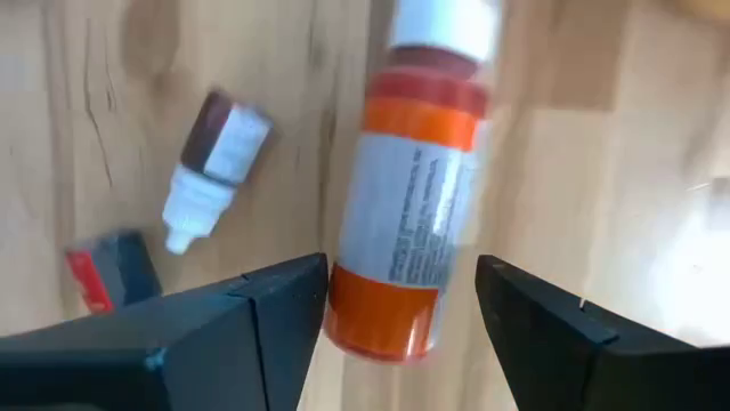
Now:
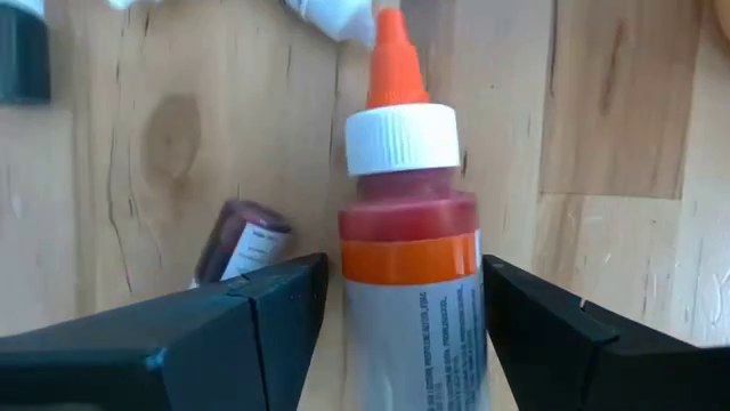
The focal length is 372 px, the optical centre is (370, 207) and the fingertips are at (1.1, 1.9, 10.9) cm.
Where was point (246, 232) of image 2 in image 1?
[233, 114]
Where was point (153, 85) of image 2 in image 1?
out of view
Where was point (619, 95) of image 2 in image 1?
[569, 15]
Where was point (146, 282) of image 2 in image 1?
[127, 175]
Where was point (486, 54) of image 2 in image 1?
out of view
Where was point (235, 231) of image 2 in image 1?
[222, 113]
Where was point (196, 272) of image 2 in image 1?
[181, 158]
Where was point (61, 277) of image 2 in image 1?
[36, 170]
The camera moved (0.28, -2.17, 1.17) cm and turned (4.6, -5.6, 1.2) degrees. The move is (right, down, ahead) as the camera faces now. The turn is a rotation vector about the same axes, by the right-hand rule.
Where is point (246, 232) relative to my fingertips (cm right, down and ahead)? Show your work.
Match in image 1: (233, 114)
Lens distortion: small
Corrected for the turn = (233, 114) rotated by (-4.6, 5.6, -1.2) degrees = (273, 150)
Shift in y = 150 - 232 = -82 px
Pixels from centre = 150 - 207 = -57 px
Depth = (focal length * move down - pixels from centre * move ahead) / shift = (372 * (-2.17) - (-57) * 1.17) / (-82) = (-807.24 - (-66.69)) / (-82) = -740.55 / (-82) = 9.0 cm
Right of the camera = (x - centre x) * depth / focal length = (246 - 370) * 9.0 / 372 = -3.0 cm
Down from the camera = (y - centre y) * depth / focal length = (232 - 207) * 9.0 / 372 = 0.6 cm
From the fingertips = (right, down, depth) - fingertips = (-3.0, 0.6, 9.0) - (1.1, 1.9, 10.9) = (-4.1, -1.3, -1.9) cm
Would closing now pinch that exact spot? no
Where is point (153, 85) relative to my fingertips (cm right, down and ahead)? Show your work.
Match in image 1: out of view, so can't triangulate
Depth: about 10.8 cm
Right of the camera = (x - centre x) * depth / focal length = (153 - 370) * 10.8 / 372 = -6.3 cm
Down from the camera = (y - centre y) * depth / focal length = (85 - 207) * 10.8 / 372 = -3.5 cm
From the fingertips = (right, down, depth) - fingertips = (-6.3, -3.5, 10.8) - (1.1, 1.9, 10.9) = (-7.4, -5.4, -0.1) cm
Would closing now pinch that exact spot? no
